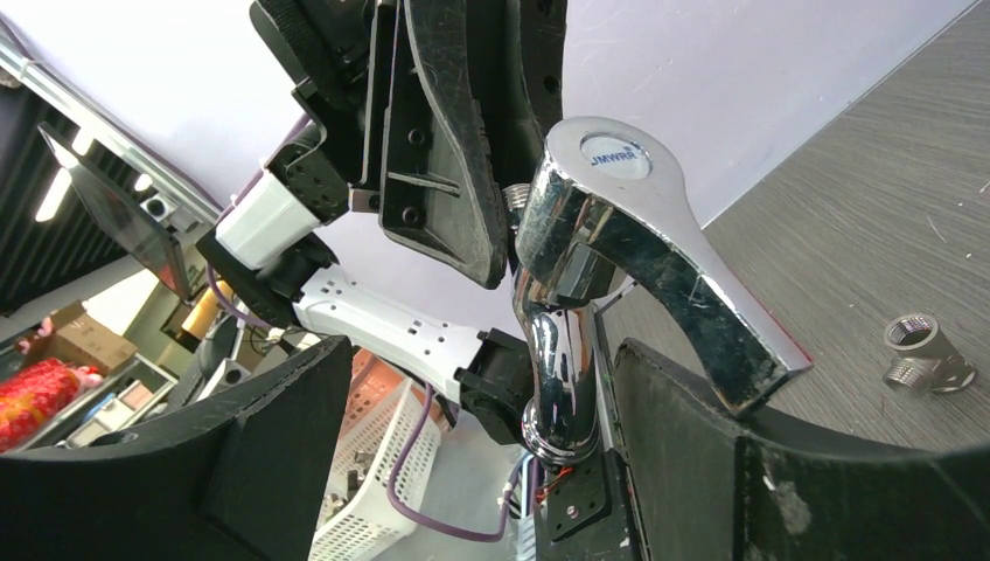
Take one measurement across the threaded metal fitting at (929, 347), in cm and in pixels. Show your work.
True size ≈ 4.2 cm
Edges: (929, 316), (929, 389)
Apparent size = 389 - 316 = 73 px
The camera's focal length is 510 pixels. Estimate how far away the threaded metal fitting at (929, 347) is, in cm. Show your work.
Depth = focal length × true size / apparent size = 510 × 4.2 / 73 = 29.3 cm
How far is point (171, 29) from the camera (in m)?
0.673
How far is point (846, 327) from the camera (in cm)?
36.7
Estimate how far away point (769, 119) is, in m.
0.654
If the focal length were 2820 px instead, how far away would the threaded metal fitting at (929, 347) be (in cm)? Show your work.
Depth = focal length × true size / apparent size = 2820 × 4.2 / 73 = 162.2 cm
